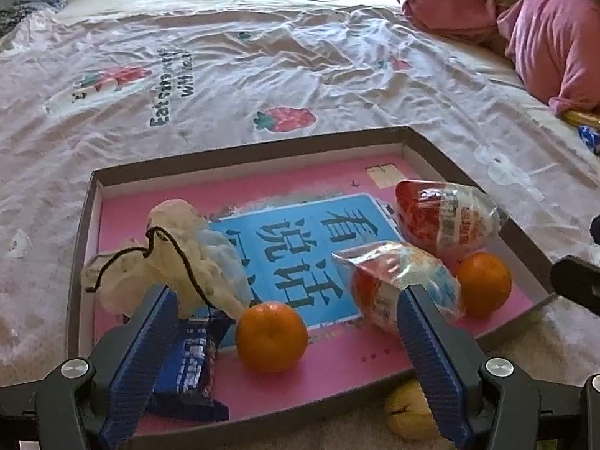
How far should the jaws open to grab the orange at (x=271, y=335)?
That'd be about 3.7cm.
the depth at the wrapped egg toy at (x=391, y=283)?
It's roughly 19.0cm from the lens.
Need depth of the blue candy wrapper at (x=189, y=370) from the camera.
16.6cm, roughly.
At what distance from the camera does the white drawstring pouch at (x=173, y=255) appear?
18.6cm, roughly.
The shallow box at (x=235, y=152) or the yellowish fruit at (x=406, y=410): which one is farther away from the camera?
Farther: the shallow box
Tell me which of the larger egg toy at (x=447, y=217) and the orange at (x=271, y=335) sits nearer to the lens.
The nearer one is the orange.
